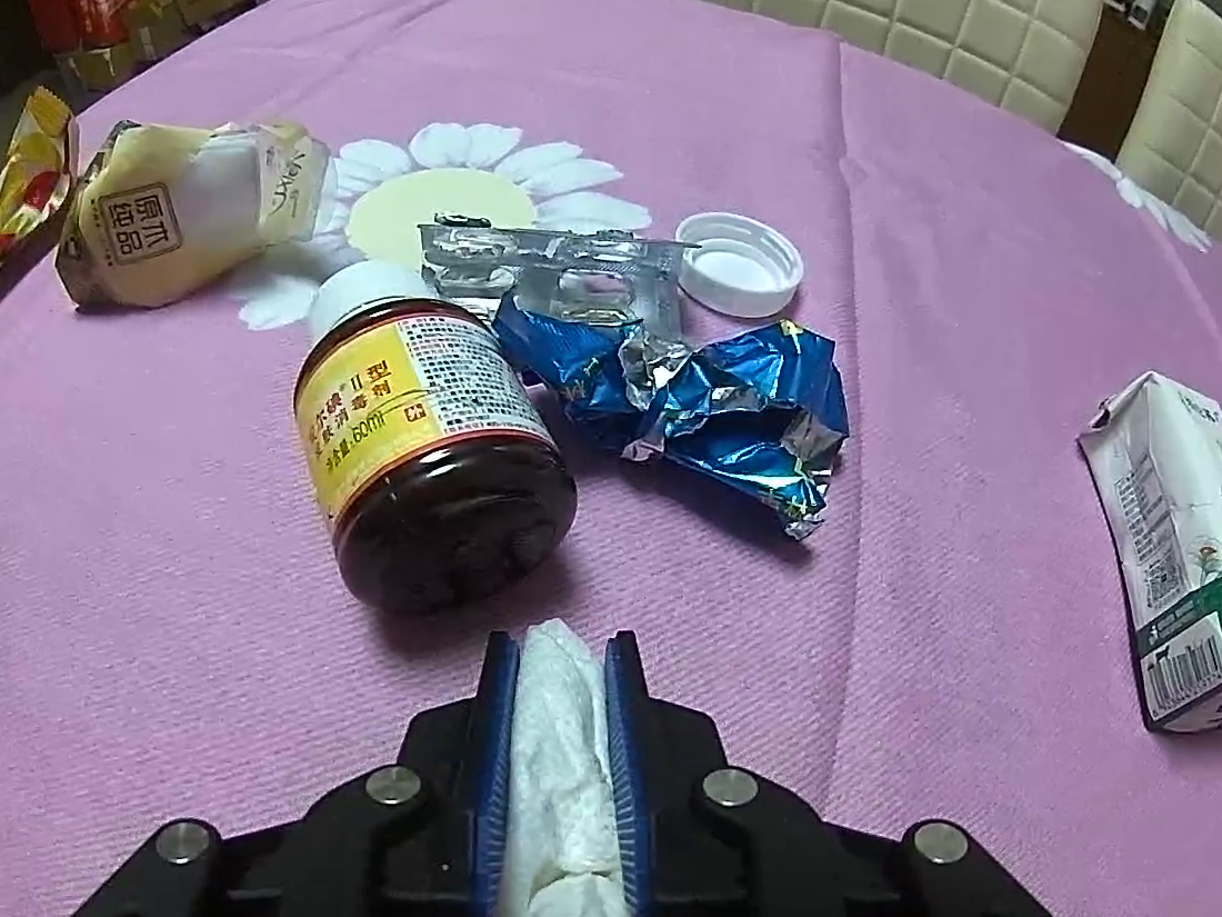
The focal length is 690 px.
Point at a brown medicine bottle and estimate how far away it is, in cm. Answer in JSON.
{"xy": [431, 448], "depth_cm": 10.2}
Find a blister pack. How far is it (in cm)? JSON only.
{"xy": [564, 271], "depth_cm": 18.3}
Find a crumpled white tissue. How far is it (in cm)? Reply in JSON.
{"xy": [576, 804], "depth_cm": 9.1}
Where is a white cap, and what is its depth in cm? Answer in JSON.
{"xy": [735, 259], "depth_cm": 19.9}
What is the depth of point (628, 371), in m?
0.135
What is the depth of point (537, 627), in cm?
12.0
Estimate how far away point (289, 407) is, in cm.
15.8
